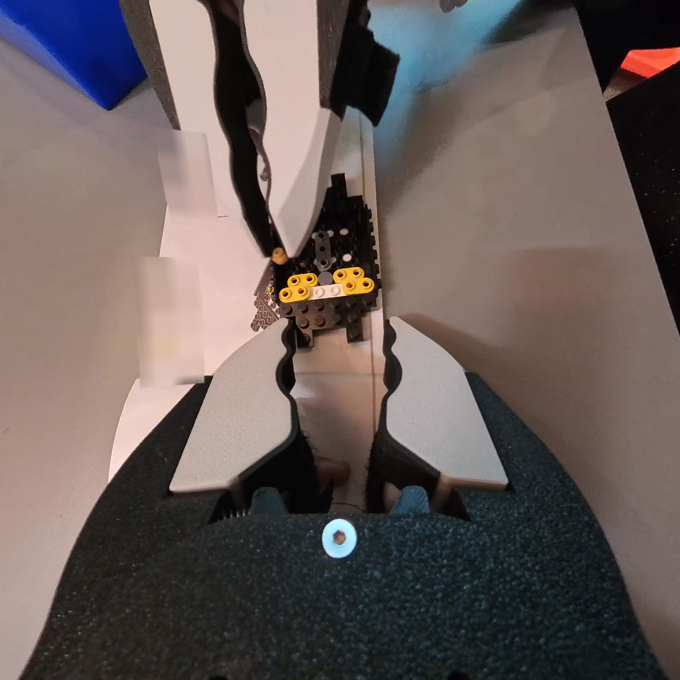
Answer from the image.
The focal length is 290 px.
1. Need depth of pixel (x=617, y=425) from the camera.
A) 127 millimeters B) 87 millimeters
A
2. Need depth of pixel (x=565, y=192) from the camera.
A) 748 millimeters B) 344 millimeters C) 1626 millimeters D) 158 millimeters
D
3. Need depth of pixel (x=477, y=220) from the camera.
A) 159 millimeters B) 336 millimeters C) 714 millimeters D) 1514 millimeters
A
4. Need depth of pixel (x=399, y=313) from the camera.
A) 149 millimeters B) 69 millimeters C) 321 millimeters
A
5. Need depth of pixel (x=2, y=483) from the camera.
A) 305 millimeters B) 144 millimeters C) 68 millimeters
B
